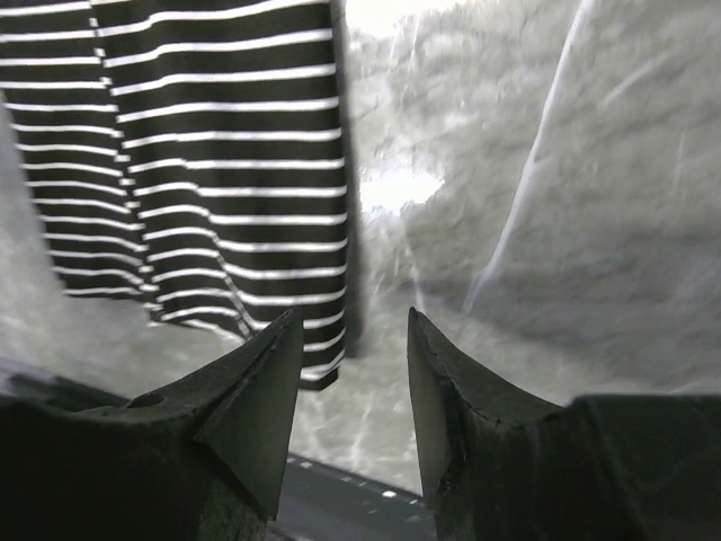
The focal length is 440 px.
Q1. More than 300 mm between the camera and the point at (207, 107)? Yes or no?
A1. no

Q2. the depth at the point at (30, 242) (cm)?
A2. It's 29.6 cm away.

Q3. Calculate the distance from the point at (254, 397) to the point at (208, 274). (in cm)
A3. Roughly 12.9 cm in a straight line.

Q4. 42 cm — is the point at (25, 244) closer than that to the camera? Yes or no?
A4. yes

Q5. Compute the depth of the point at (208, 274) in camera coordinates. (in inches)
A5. Roughly 8.1 in from the viewpoint.

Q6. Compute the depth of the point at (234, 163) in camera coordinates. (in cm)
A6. The camera is 16.0 cm from the point at (234, 163).

